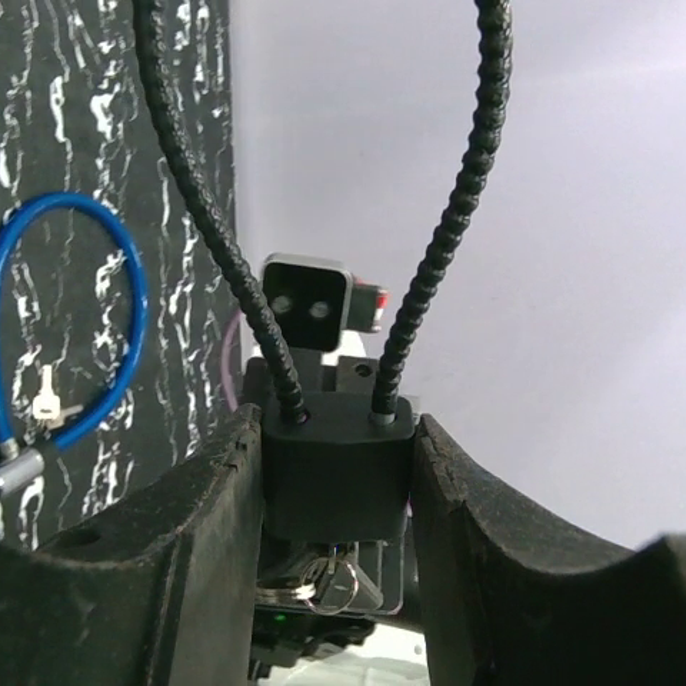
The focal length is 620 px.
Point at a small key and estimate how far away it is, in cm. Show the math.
Position in the image: (45, 406)
Edge pixels: (46, 365), (46, 420)
Apparent size = 420 - 365 = 55 px
True size ≈ 4.4 cm
Depth = focal length · true size / apparent size = 620 · 4.4 / 55 = 49.6 cm
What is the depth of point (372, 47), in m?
0.75
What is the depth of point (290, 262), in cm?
28.4
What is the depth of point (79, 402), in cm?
51.8
